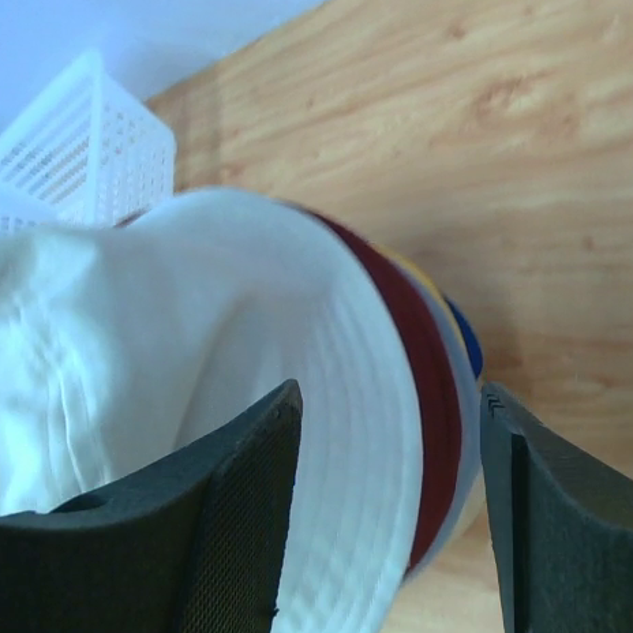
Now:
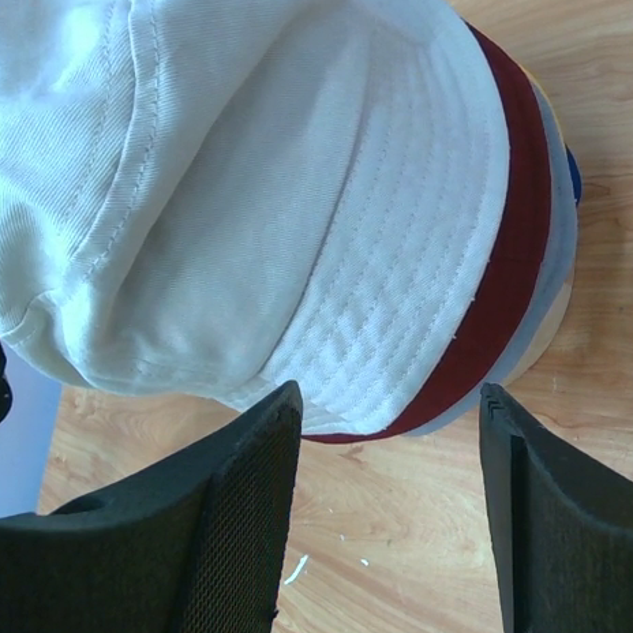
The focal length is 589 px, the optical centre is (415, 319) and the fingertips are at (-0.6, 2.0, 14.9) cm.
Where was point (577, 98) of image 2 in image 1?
[483, 268]
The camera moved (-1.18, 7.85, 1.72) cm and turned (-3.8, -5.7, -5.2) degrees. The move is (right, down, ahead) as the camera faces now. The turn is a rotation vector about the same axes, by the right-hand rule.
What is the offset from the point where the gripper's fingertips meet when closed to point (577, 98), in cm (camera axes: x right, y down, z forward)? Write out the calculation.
Same point in image 1: (483, 268)
Lens distortion: small
With the camera's turn undone = (483, 268) rotated by (3.8, 5.7, 5.2) degrees = (550, 236)
Disparity in y = 236 - 98 = 138 px
Pixels from centre = 236 - 319 = -83 px
Depth = (focal length × move down - pixels from centre × move ahead) / disparity = (589 × 7.85 - (-83) × 1.72) / 138 = (4623.65 - (-142.76)) / 138 = 4766.41 / 138 = 34.5 cm
Right of the camera = (x - centre x) × depth / focal length = (577 - 415) × 34.5 / 589 = 9.5 cm
Down from the camera = (y - centre y) × depth / focal length = (98 - 319) × 34.5 / 589 = -12.9 cm
From the fingertips = (right, down, depth) - fingertips = (9.5, -12.9, 34.5) - (-0.6, 2.0, 14.9) = (10.1, -14.9, 19.6) cm
Between the fingers? no
